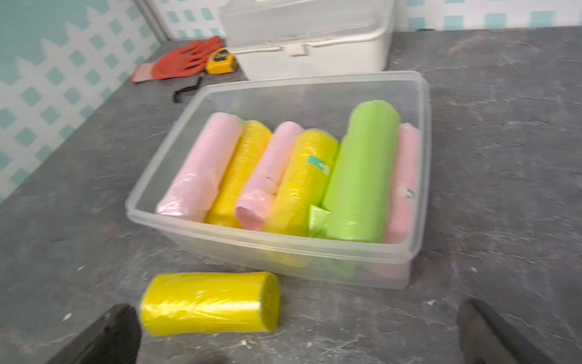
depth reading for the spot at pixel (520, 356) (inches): 3.1
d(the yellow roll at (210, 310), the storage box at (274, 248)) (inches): 3.6
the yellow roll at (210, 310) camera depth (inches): 12.5
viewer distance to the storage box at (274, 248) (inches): 11.1
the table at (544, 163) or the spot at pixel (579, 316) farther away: table at (544, 163)
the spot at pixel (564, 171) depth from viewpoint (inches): 12.9
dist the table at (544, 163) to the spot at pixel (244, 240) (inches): 12.3
